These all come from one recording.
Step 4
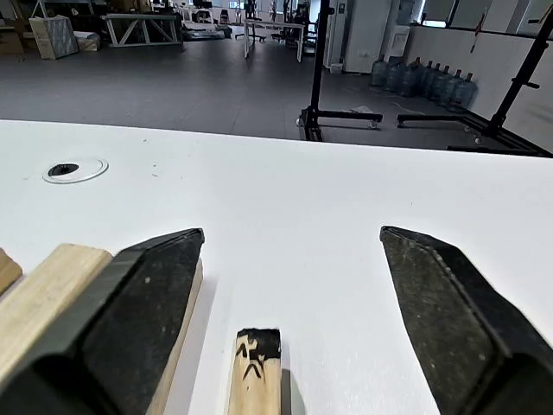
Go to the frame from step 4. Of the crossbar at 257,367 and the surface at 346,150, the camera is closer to the crossbar at 257,367.
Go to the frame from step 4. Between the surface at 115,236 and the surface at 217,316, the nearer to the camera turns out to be the surface at 217,316.
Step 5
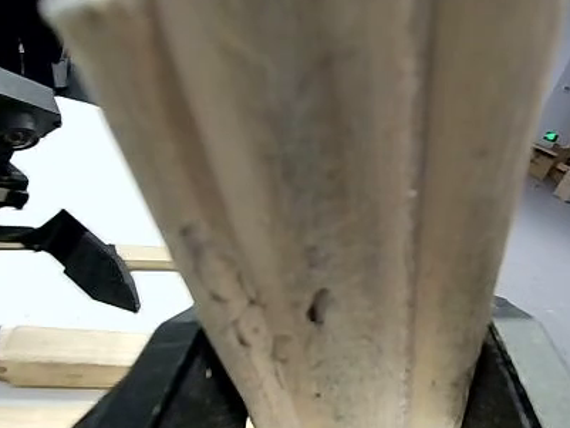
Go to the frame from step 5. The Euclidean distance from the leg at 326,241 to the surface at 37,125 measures 23.4 cm.
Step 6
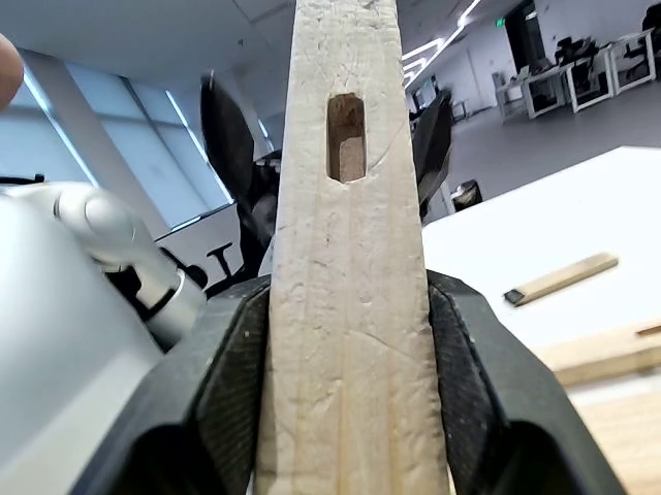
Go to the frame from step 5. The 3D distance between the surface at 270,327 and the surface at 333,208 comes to 1.9 cm.
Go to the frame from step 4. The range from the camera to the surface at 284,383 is 13.6 cm.
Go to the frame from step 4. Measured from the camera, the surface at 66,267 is 15.9 cm away.
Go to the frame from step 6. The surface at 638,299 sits 30.5 cm from the camera.
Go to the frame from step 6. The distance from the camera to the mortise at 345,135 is 10.0 cm.
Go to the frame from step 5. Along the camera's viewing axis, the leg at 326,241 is 5.3 cm out.
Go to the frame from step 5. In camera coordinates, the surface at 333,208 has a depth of 5.2 cm.
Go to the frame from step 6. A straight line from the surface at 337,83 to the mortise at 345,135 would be 1.5 cm long.
